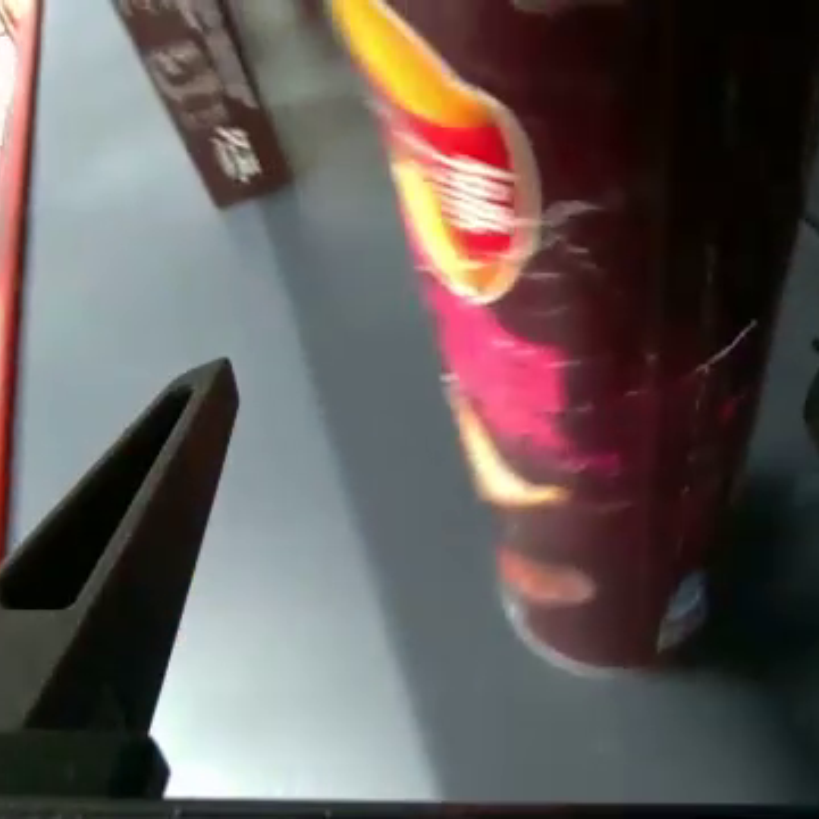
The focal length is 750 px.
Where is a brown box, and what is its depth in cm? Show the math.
Pixel: (192, 87)
Edges: (167, 108), (247, 70)
Size in the image = sqrt((247 - 167)^2 + (108 - 70)^2) = 89 px
Actual size ≈ 4.0 cm
Distance from the camera = focal length * actual size / size in the image = 750 * 4.0 / 89 = 33.7 cm
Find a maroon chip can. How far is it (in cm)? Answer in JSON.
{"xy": [597, 121], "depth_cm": 8.5}
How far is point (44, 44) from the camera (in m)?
0.613
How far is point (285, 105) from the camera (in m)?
0.460
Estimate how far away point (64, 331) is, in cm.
37.0
